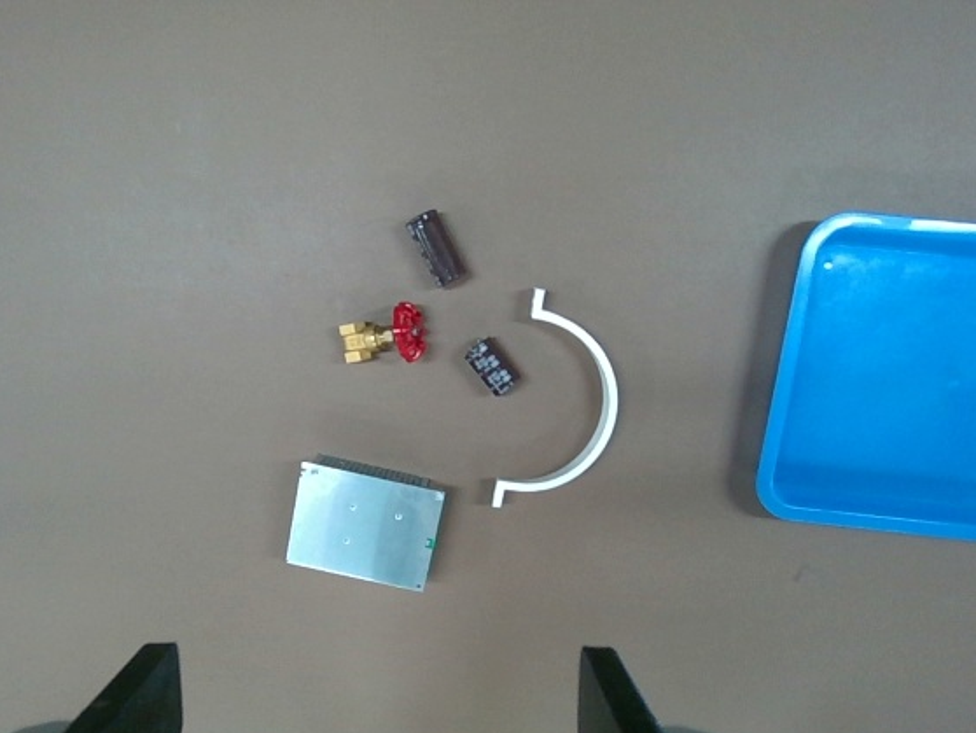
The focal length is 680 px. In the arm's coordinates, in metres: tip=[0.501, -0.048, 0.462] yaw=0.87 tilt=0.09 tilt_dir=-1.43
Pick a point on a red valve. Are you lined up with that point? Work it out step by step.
Red valve: at (406, 315)
Where the gripper would land: (440, 417)
Gap right in the image: about -0.026 m
Gap up in the image: about 0.092 m
Image right, in the arm's axes = (cos(yaw), sin(yaw)) = (cos(0.87), sin(0.87)) = (0.645, 0.764)
Image up, in the arm's axes = (-sin(yaw), cos(yaw)) = (-0.764, 0.645)
Move = gap right * image right + gap up * image up = -0.026 * (0.645, 0.764) + 0.092 * (-0.764, 0.645) = (-0.087, 0.039) m
New position = tip + move = (0.501, -0.048) + (-0.087, 0.039) = (0.414, -0.009) m
Length of the move = sqrt((-0.087)^2 + 0.039^2) = 0.095 m
Lined up (within 0.02 m)? 0.095 >= 0.02, so no
